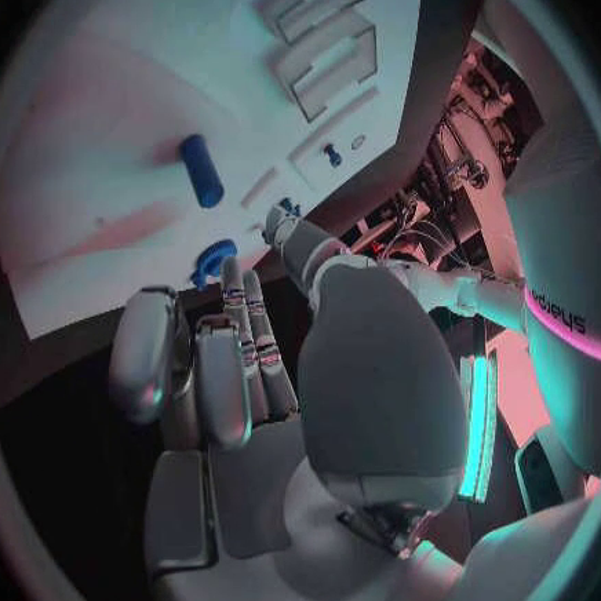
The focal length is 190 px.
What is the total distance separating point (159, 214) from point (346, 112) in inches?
7.40

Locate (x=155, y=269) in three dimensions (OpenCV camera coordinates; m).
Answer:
(-0.164, -0.030, 0.171)

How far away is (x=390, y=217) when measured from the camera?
1.43 m

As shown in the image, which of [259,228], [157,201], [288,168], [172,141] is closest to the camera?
[172,141]

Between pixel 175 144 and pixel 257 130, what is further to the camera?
pixel 257 130

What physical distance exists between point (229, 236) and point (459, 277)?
0.60 m

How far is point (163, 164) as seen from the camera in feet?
0.29

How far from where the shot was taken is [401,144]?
278 millimetres

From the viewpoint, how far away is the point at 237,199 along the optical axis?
0.18 metres

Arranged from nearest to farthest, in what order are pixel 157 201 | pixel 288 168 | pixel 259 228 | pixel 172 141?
pixel 172 141 < pixel 157 201 < pixel 288 168 < pixel 259 228

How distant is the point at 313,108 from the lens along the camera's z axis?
11.1 cm

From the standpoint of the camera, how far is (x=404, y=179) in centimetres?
51.3

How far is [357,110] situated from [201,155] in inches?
6.23

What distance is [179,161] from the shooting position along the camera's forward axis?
99 mm

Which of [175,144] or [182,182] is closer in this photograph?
[175,144]

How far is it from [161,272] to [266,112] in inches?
6.99

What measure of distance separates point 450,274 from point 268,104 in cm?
58.9

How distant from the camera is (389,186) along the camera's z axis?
19.44 inches

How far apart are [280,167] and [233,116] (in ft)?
0.27

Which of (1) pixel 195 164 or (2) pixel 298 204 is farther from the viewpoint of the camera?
(2) pixel 298 204

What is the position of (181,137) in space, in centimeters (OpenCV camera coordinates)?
(-7.4, -8.2, 8.5)

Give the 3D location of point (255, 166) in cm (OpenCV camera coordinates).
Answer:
(-4.3, -10.3, 15.8)

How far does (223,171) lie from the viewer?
139mm
